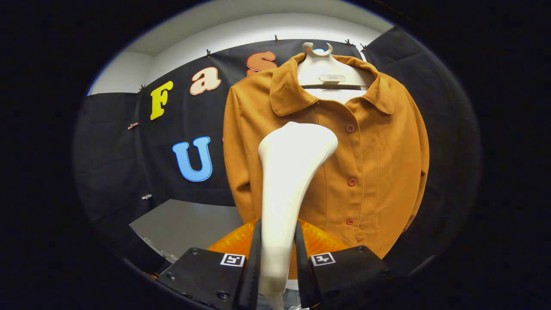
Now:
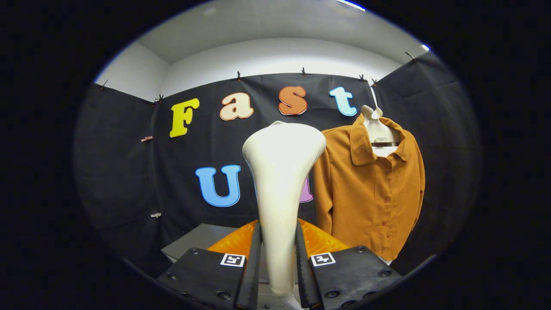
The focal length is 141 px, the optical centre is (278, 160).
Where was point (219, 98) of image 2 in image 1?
[190, 76]
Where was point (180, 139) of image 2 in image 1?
[158, 120]
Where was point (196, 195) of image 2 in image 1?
[175, 172]
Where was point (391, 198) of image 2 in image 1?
[360, 179]
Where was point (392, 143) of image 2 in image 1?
[361, 86]
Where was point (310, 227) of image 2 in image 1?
on the gripper
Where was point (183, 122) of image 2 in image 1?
[160, 104]
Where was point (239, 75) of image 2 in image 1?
[209, 53]
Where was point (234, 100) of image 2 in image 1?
[203, 75]
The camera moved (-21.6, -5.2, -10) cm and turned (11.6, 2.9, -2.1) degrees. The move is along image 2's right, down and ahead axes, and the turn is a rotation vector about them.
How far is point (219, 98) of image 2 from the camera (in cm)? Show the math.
Match in image 1: (190, 76)
Lens distortion: too large to triangulate
Depth ≈ 88.0 cm
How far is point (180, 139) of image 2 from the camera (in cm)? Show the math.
Match in image 1: (158, 120)
Lens distortion: too large to triangulate
Depth ≈ 86.1 cm
